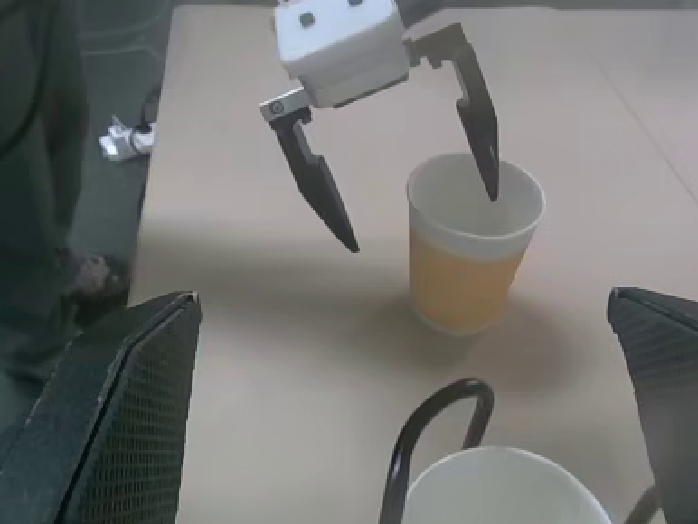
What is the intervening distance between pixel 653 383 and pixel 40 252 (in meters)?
1.01

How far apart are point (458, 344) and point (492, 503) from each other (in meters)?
0.14

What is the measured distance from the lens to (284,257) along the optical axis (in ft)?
1.46

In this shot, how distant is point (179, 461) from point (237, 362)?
30.0cm

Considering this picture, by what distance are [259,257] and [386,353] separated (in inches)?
4.11

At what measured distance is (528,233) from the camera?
354mm

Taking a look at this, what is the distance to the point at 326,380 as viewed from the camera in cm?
38.3

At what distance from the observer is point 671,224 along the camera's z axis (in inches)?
19.47

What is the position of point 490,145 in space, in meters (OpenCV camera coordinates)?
(0.067, -0.055, 0.338)

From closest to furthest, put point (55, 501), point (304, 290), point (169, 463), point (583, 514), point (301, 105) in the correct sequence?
point (55, 501)
point (169, 463)
point (583, 514)
point (301, 105)
point (304, 290)

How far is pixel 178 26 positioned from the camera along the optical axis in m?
0.65

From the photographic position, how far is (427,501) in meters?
0.25

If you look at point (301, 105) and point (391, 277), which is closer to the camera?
point (301, 105)

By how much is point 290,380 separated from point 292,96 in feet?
0.50

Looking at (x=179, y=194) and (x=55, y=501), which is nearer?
(x=55, y=501)

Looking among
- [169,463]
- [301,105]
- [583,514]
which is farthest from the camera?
[301,105]

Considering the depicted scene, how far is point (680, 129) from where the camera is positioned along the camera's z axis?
0.58m

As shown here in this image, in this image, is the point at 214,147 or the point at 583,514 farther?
the point at 214,147

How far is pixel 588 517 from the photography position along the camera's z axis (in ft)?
0.79

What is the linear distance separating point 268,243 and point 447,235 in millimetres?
140

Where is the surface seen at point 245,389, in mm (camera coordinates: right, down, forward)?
(-55, 67, 377)

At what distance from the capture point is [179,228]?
46.1cm

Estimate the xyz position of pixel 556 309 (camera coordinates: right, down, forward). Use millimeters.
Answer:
(123, 28, 427)
